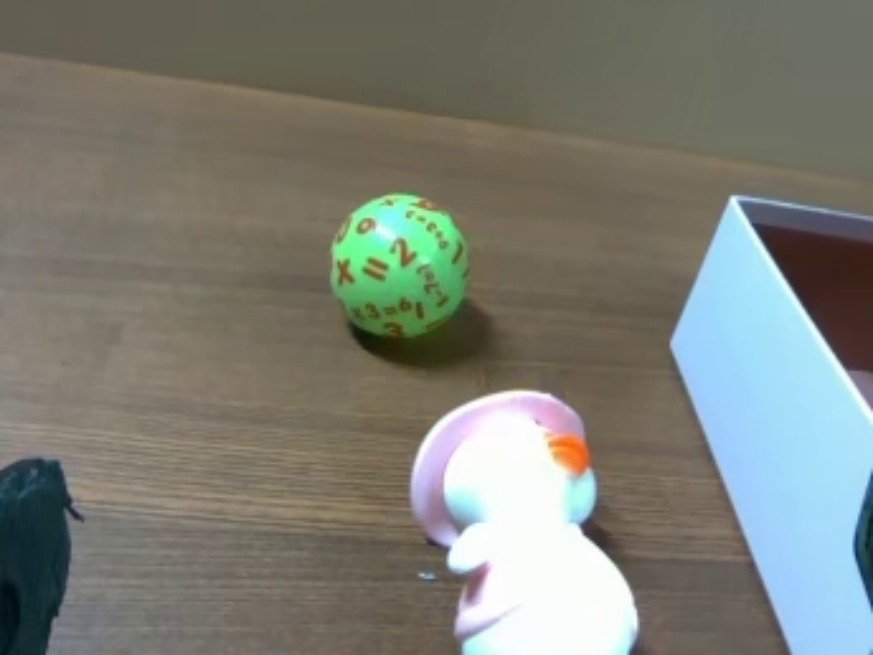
Question: Estimate depth: the green ball.
[1] 241 millimetres
[2] 165 millimetres
[3] 352 millimetres
Answer: 3

Question: Tell me how far it is between the pink hat at 536,407 and the green ball at 402,257.
[1] 93 millimetres
[2] 150 millimetres
Answer: 1

Question: need width of the green ball
[1] 39 millimetres
[2] 59 millimetres
Answer: 2

